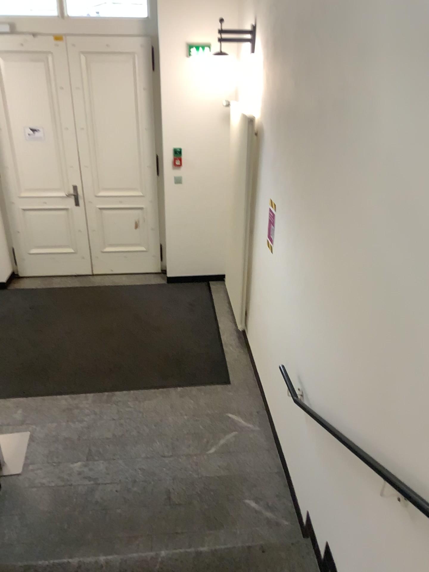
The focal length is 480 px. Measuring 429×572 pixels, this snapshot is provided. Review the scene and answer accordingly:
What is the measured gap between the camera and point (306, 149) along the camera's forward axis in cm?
269

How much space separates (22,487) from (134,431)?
85 centimetres

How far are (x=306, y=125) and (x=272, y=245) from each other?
3.56ft

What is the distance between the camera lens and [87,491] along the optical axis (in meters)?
3.16

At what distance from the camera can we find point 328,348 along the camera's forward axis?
94.4 inches

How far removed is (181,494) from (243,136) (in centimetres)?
291

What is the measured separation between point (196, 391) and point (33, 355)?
5.42 ft

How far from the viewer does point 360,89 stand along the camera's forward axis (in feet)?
6.25

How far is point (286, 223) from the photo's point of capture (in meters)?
3.18

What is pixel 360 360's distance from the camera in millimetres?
1978

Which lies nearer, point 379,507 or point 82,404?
point 379,507

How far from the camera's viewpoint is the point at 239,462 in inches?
133

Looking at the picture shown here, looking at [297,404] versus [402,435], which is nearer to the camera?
[402,435]

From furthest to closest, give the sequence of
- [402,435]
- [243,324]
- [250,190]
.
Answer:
[243,324] > [250,190] > [402,435]

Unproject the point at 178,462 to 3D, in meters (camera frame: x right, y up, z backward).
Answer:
(-0.25, -1.30, -3.39)

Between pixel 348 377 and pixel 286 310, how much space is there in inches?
46.0

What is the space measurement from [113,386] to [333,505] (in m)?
2.29

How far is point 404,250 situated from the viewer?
1.57 m

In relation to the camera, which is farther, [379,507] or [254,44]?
[254,44]

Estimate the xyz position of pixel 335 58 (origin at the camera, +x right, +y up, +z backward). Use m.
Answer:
(0.56, 1.01, -2.17)

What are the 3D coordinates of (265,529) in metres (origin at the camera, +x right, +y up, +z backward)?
(0.32, -1.52, -2.89)

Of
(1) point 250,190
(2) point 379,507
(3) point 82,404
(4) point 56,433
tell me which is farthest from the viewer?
(1) point 250,190

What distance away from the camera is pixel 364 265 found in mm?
1904
